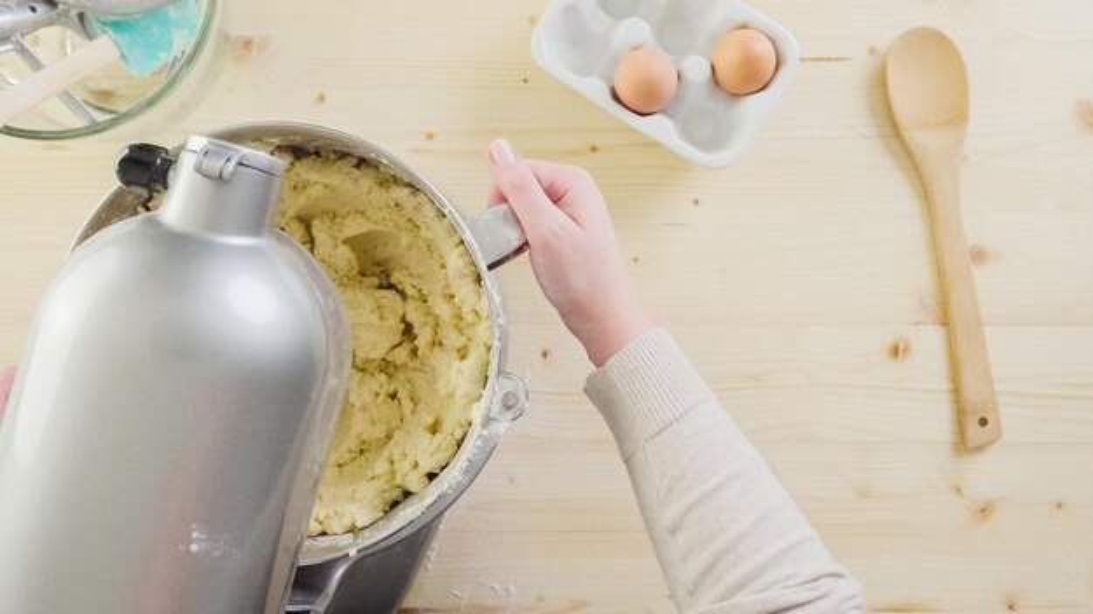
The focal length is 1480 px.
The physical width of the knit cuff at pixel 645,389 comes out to 62mm.
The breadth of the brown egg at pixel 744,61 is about 43mm.
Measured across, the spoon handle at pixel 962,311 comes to 19mm.
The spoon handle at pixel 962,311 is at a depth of 1004mm.
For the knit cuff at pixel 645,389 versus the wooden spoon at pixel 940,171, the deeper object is the wooden spoon.
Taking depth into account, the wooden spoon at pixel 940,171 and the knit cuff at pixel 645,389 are 285mm apart.
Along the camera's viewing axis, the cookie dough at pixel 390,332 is 885mm out.
